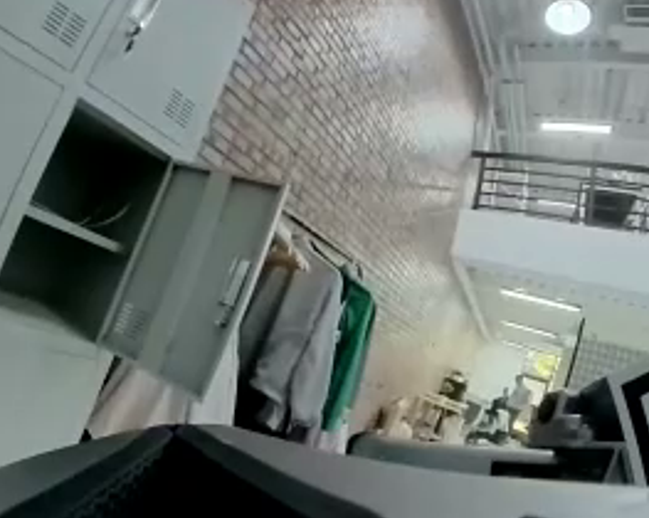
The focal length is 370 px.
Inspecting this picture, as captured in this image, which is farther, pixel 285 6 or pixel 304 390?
pixel 285 6

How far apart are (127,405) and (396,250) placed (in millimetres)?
2597

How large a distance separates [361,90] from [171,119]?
185.8cm

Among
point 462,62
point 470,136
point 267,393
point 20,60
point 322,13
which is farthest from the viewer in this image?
point 470,136

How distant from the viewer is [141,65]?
59.5 cm

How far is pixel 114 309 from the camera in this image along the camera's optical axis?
649mm

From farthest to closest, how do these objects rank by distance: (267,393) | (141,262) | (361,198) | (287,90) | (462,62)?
(462,62), (361,198), (287,90), (267,393), (141,262)

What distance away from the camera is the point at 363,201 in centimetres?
252.0

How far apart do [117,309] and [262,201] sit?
1.191 ft

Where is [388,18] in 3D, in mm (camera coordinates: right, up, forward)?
(571, 1719, 2548)

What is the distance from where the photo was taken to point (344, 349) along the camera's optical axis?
5.427 feet

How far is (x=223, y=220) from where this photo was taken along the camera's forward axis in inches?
26.49

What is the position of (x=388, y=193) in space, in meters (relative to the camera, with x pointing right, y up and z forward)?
(0.484, 0.477, 2.868)

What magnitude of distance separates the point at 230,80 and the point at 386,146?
62.52 inches

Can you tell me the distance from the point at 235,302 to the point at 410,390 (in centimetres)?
465.1

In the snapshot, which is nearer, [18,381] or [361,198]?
[18,381]

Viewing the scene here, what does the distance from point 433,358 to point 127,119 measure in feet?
18.04

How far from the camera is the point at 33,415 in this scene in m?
0.53

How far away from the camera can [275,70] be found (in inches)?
61.42

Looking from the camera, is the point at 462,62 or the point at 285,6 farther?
the point at 462,62

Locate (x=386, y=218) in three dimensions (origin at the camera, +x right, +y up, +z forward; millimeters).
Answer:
(465, 300, 2909)

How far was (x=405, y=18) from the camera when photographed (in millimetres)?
2842

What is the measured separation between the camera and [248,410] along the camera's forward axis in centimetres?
131.5
